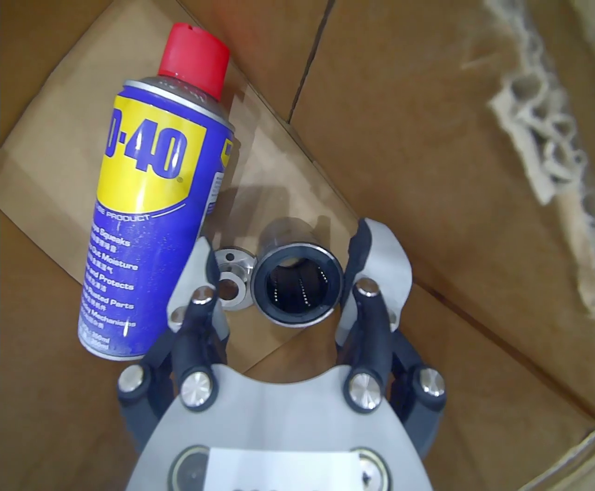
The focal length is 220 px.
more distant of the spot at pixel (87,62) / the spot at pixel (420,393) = the spot at pixel (87,62)
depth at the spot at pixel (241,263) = 183 millimeters
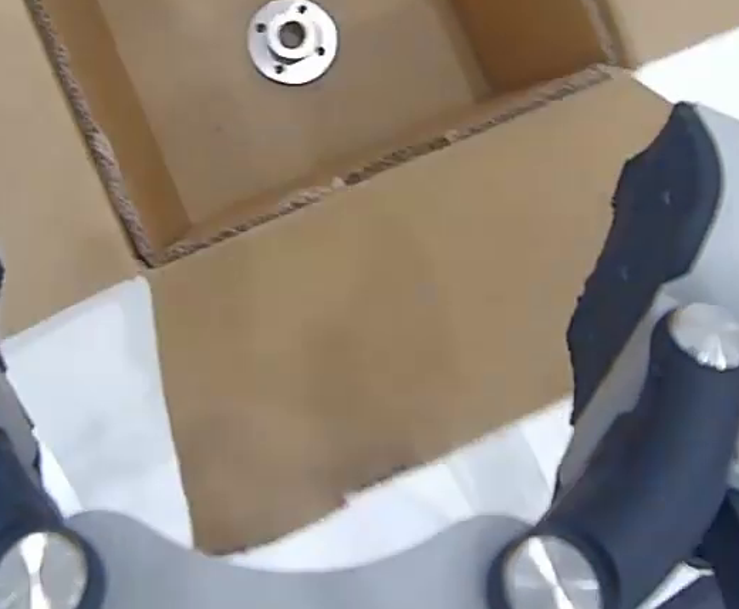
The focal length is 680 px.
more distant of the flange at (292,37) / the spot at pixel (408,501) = the spot at pixel (408,501)
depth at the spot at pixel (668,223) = 92 millimeters
